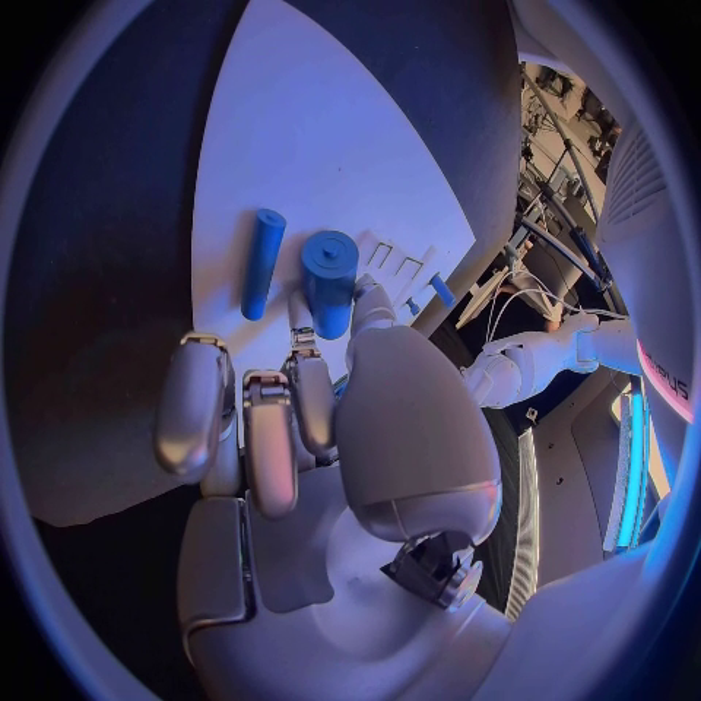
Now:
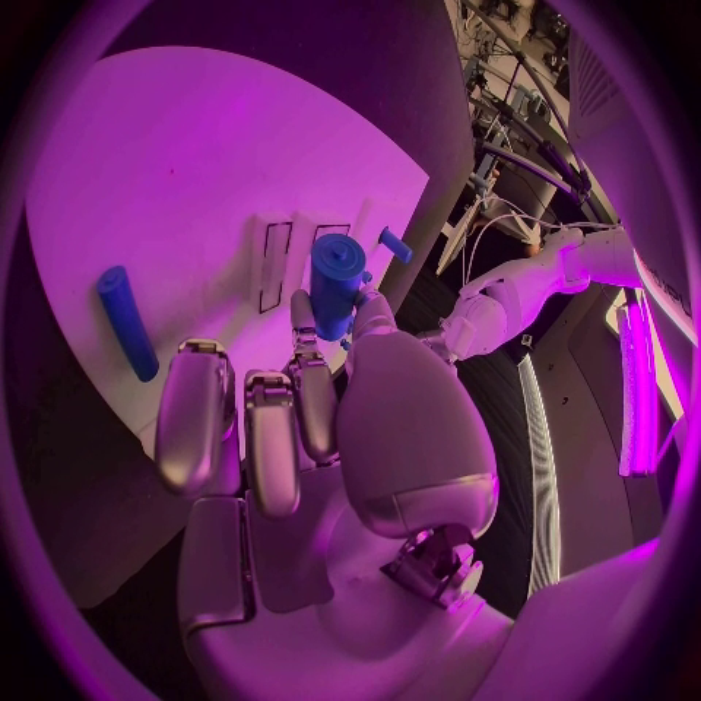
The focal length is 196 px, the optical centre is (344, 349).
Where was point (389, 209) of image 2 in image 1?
[443, 259]
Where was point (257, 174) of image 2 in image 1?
[381, 201]
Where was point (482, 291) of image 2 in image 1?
[503, 351]
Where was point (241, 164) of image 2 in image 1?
[376, 189]
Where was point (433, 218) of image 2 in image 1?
[467, 276]
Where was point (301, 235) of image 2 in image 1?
[392, 259]
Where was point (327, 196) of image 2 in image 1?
[411, 235]
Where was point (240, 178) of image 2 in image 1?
[372, 199]
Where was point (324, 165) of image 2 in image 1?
[417, 212]
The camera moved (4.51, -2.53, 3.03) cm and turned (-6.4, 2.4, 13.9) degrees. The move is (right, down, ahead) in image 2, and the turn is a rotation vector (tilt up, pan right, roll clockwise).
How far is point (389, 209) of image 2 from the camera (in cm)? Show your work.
In image 1: (443, 259)
Lens distortion: too large to triangulate
Estimated depth: about 21.4 cm
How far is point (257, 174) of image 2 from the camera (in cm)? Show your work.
In image 1: (381, 201)
Lens distortion: too large to triangulate
Estimated depth: about 8.3 cm
